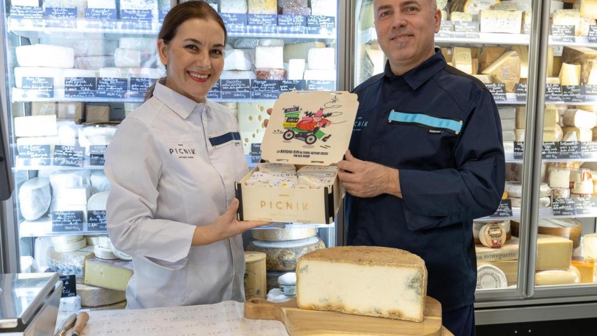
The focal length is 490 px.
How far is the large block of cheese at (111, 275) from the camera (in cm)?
245.1
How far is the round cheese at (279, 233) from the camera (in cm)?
262.5
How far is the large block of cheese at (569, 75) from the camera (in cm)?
276.0
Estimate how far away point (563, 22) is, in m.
2.65
